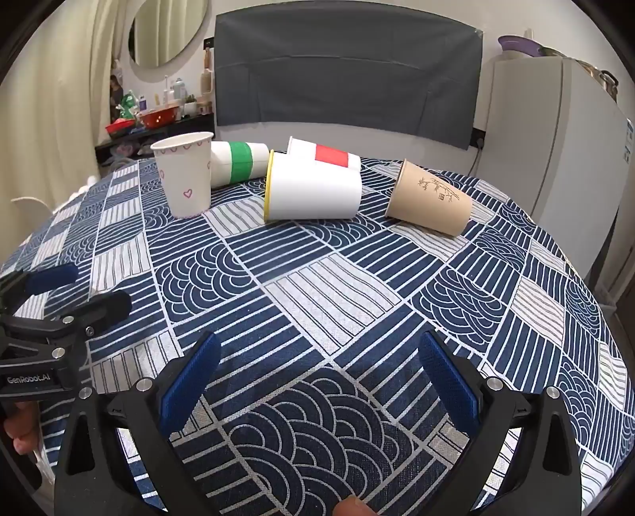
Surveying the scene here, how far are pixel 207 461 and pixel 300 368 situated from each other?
2.96 inches

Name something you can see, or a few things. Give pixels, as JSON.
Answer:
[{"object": "fridge", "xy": [556, 151]}]

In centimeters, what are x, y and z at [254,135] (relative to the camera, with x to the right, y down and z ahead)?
(-28.0, -58.5, 97.8)

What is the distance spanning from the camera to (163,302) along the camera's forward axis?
0.156m

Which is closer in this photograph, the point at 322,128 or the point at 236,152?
the point at 236,152

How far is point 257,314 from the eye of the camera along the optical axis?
0.156 meters

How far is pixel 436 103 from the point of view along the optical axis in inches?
29.15

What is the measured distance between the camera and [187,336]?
13.7 cm

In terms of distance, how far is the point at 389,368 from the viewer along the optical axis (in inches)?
5.05

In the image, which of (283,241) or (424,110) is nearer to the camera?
(283,241)

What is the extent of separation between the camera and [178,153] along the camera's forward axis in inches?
7.67

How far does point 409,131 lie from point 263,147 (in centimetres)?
79.9

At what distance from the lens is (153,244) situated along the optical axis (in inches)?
8.22

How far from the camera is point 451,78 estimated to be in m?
0.653

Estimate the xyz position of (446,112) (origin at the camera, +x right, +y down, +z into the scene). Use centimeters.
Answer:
(53.4, -62.3, 75.6)

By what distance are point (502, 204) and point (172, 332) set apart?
502 millimetres

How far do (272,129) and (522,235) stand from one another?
39.61 inches

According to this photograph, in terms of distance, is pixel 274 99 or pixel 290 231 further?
pixel 274 99
